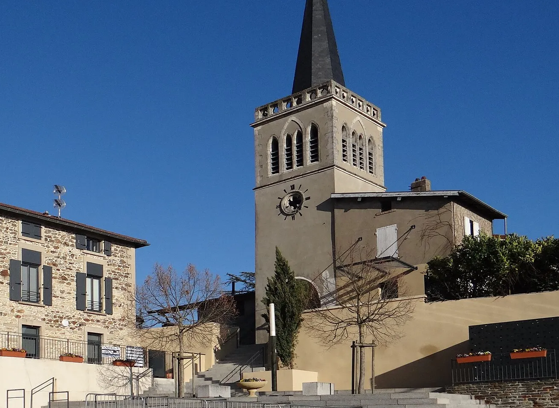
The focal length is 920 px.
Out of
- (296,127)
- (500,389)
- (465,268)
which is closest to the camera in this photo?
(500,389)

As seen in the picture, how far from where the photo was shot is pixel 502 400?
2308cm

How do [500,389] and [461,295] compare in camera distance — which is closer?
[500,389]

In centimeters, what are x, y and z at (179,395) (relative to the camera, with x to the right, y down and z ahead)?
(-311, 595, 2856)

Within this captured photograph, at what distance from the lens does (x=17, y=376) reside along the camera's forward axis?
26618 mm

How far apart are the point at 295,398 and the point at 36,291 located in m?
11.9

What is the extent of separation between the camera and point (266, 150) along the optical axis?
41301mm

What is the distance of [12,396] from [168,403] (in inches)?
267

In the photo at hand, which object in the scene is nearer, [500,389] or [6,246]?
[500,389]

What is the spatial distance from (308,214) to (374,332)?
9.52 metres

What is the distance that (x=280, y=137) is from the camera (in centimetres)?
4088

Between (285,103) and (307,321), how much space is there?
40.3 feet

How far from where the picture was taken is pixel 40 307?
31.7 meters

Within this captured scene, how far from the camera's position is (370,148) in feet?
137

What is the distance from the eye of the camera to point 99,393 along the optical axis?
29.3m

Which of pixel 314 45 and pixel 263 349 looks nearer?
pixel 263 349

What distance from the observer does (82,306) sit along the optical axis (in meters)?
33.5

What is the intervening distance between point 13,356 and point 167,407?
7.34 m

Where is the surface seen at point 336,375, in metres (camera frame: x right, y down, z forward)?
(1.89, 5.76, 31.19)

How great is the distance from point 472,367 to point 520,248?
584cm

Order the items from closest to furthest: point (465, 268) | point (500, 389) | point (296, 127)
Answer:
point (500, 389)
point (465, 268)
point (296, 127)

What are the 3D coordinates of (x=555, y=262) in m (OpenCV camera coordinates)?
(8.42, 1.79, 28.75)

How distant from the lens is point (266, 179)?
134ft
